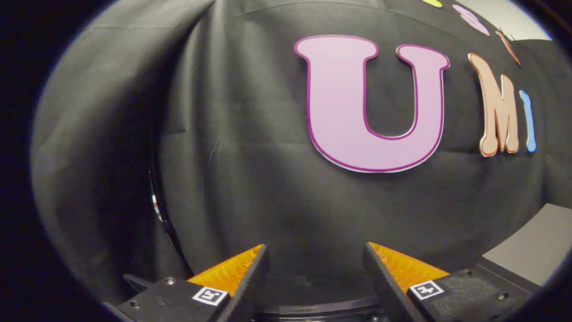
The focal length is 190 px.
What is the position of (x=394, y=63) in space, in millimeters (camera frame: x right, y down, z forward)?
(184, -206, 265)

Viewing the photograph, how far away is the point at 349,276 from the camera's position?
0.315 meters

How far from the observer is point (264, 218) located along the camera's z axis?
1.040ft

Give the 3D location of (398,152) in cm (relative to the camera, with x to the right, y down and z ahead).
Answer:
(18.3, -1.7, 28.0)

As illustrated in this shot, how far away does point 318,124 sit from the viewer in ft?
0.970

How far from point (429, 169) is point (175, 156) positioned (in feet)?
1.506

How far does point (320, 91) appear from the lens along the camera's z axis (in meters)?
0.290

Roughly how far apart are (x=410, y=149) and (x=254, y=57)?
0.329 m

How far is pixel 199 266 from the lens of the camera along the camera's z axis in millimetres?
339

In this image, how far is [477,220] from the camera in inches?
10.48

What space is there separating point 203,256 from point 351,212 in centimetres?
31.5

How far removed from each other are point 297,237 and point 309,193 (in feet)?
0.313

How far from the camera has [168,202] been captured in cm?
32.5

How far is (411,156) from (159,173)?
46.4 centimetres

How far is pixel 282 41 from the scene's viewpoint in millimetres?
290

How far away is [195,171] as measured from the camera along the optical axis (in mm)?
313

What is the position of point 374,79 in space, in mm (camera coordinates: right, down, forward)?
(143, -162, 276)

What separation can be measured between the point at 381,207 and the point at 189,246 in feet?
1.273
